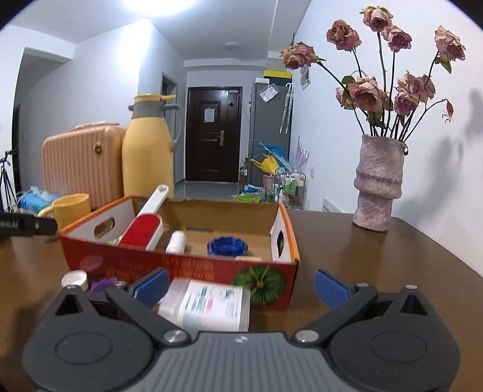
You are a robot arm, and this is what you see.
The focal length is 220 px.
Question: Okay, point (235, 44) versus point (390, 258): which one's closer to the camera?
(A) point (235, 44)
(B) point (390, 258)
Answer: B

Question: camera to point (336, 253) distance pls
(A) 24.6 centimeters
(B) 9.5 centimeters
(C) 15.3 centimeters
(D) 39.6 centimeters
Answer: D

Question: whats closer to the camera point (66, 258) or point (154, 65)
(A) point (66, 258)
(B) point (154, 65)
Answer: A

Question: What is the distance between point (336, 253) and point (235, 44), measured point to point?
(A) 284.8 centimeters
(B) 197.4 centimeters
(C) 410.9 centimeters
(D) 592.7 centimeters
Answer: C

